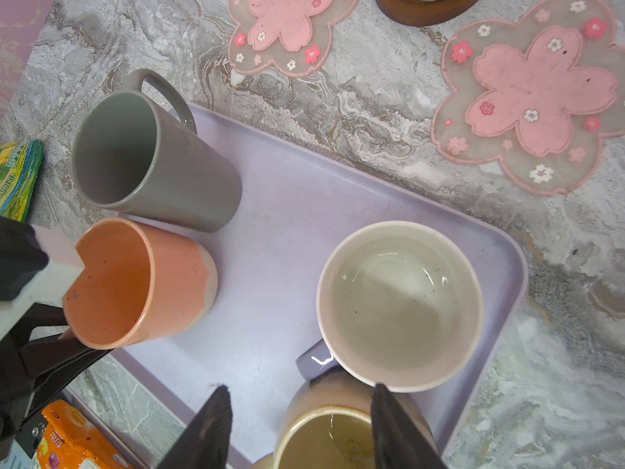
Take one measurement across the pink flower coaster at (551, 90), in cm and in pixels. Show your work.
Real size ~ 14.5 cm
Edges: (473, 24), (599, 161)
Apparent size = sqrt((599 - 473)**2 + (161 - 24)**2) = 186 px
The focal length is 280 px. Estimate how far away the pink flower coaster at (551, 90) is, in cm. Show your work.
Depth = focal length * real size / apparent size = 280 * 14.5 / 186 = 21.8 cm
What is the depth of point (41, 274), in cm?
14.8
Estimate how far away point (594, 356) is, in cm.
19.4
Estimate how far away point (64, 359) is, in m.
0.194
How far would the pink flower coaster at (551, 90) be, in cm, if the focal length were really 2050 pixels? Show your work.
Depth = focal length * real size / apparent size = 2050 * 14.5 / 186 = 159.8 cm
